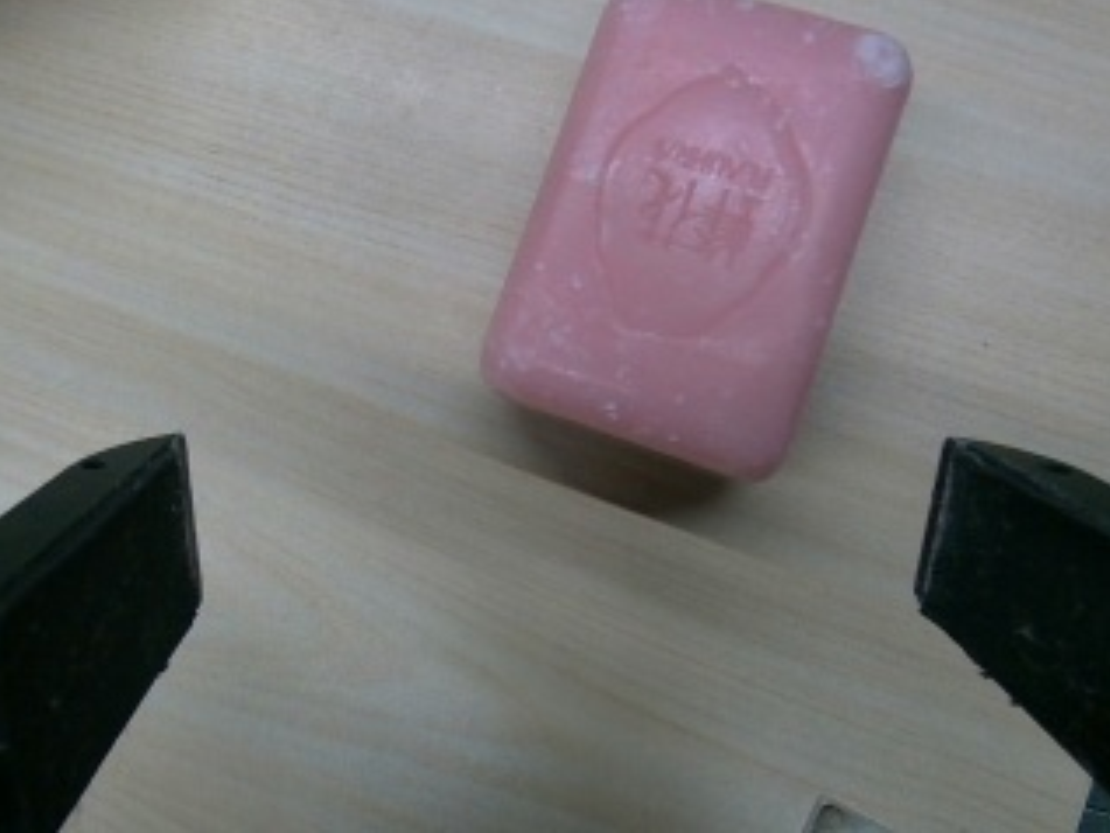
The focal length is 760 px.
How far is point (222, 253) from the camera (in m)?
0.16
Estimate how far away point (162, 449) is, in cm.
8.5
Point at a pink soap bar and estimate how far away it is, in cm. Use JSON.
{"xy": [691, 239], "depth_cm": 11.9}
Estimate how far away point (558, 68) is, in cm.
15.6
